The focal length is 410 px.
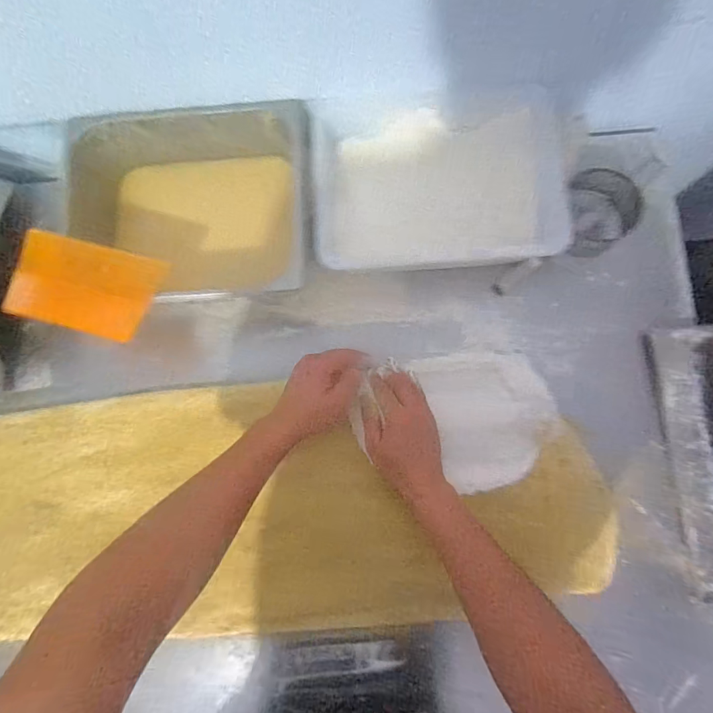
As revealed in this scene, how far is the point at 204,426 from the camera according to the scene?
556 mm

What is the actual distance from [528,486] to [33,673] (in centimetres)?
52.5

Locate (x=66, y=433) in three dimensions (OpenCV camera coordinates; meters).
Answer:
(-0.413, 0.109, 0.578)

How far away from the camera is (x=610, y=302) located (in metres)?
0.57

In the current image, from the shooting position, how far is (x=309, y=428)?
482 mm

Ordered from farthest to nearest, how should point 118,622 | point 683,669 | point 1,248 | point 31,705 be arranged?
point 1,248, point 683,669, point 118,622, point 31,705

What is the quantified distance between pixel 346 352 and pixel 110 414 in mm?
356

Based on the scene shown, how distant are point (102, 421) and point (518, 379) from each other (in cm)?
58.8

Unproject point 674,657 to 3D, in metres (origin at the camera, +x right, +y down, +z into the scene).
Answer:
(0.384, 0.363, 0.490)

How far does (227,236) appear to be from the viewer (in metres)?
0.61

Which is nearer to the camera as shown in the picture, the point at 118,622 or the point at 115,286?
the point at 118,622

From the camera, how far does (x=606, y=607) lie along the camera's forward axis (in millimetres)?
506

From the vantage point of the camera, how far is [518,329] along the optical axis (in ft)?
1.89

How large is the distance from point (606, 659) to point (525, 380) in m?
0.34

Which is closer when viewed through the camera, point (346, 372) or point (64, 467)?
point (346, 372)

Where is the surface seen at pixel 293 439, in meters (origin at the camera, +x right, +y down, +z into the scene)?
(-0.074, 0.098, 0.477)

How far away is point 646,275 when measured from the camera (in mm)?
556

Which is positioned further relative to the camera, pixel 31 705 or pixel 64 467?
pixel 64 467

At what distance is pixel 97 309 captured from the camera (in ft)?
1.78

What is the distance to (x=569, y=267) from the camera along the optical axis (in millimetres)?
575

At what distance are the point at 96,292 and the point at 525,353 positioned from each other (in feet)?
1.93

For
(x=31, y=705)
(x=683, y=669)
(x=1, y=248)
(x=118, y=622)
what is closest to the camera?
(x=31, y=705)

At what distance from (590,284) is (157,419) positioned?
2.088 ft
